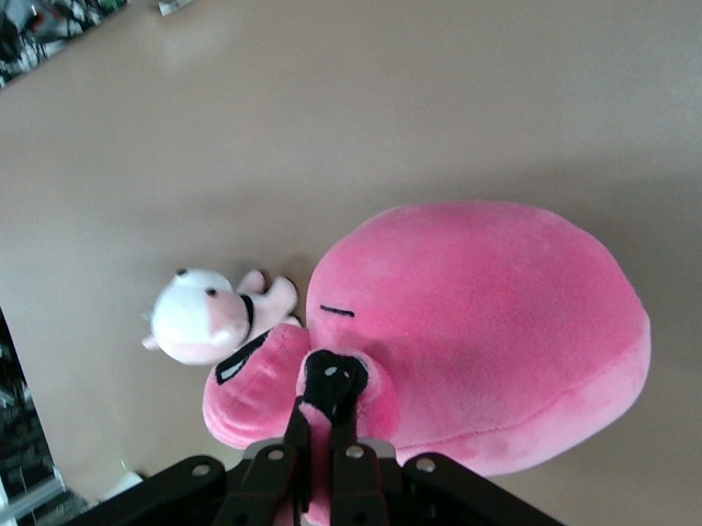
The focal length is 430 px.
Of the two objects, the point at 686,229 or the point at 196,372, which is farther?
the point at 196,372

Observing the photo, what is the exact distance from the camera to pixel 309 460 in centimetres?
12.9

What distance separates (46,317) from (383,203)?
44.29 inches

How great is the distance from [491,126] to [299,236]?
0.886 feet

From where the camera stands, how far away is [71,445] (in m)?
1.313

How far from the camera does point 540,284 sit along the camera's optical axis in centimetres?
19.1

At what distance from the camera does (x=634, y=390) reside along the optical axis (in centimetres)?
18.5

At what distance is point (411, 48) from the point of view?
1.332 feet

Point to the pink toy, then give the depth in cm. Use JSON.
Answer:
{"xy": [494, 329], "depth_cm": 18.2}

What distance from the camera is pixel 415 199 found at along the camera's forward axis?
444 mm

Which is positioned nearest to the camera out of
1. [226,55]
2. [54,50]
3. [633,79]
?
[633,79]

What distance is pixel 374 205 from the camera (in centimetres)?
47.4

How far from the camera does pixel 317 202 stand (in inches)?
20.39

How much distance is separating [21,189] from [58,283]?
243 mm

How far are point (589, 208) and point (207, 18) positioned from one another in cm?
50.9

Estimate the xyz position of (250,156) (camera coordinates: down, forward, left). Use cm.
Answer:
(-14.4, 56.2, 13.7)

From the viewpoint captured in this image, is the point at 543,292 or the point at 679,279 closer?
the point at 543,292

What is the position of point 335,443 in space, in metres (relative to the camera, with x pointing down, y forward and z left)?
(0.053, 0.126, 0.006)
